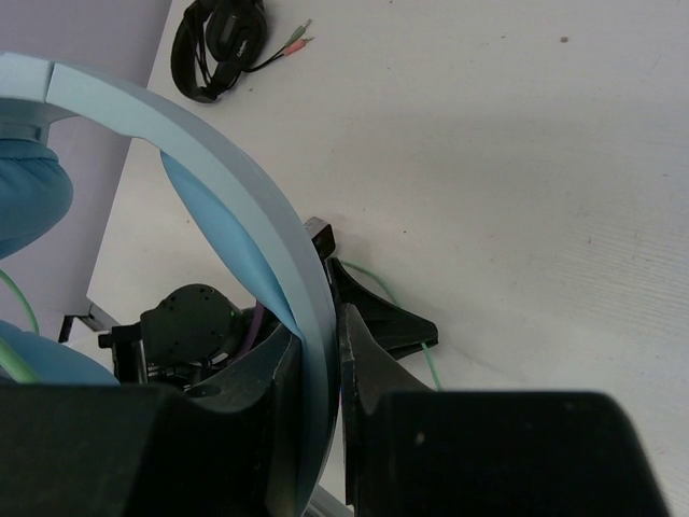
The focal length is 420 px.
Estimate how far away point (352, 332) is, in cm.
11.6
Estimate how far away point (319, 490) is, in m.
0.45
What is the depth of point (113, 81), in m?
0.10
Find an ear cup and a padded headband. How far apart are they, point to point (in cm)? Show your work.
Ear cup: pixel (37, 191), depth ≈ 12.1 cm
Padded headband: pixel (226, 191), depth ≈ 9.9 cm
Difference in the image plane ≈ 6.2 cm
Depth difference = 12.1 - 9.9 = 2.2 cm
Distance = √(difference in the image plane² + depth difference²) = √(6.2² + 2.2²) = 6.6 cm
